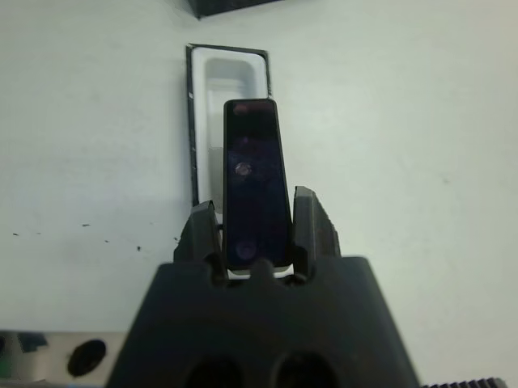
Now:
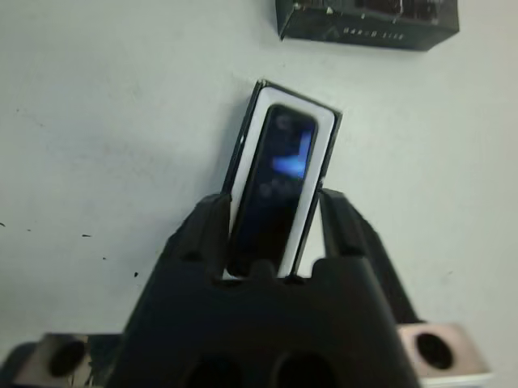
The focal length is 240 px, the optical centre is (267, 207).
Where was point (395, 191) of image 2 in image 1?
[350, 110]
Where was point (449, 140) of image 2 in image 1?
[382, 52]
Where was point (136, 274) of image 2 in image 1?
[139, 248]
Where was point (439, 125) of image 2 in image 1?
[367, 43]
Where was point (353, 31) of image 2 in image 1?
out of view
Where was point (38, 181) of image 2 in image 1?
[34, 191]
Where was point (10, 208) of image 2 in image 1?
[16, 221]
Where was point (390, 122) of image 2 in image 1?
[320, 54]
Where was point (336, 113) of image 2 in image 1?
[263, 53]
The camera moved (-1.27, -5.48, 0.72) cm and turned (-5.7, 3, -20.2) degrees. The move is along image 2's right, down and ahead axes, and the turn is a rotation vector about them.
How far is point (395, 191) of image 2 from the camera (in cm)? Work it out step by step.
Same point in image 1: (350, 110)
Lens distortion: small
Corrected for the turn = (350, 110) rotated by (5.7, -3, 20.2) degrees = (372, 118)
Disparity in y = 118 - 191 = -73 px
Pixels from centre = 118 - 207 = -89 px
Depth = (focal length · move down - pixels from centre · move ahead) / disparity = (240 · (-5.48) - (-89) · 0.72) / (-73) = (-1315.2 - (-64.08)) / (-73) = -1251.12 / (-73) = 17.1 cm
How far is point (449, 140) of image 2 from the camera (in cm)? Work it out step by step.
Same point in image 1: (382, 52)
Lens distortion: small
Corrected for the turn = (382, 52) rotated by (5.7, -3, 20.2) degrees = (425, 72)
Disparity in y = 72 - 140 = -68 px
Pixels from centre = 72 - 207 = -135 px
Depth = (focal length · move down - pixels from centre · move ahead) / disparity = (240 · (-5.48) - (-135) · 0.72) / (-68) = (-1315.2 - (-97.2)) / (-68) = -1218 / (-68) = 17.9 cm
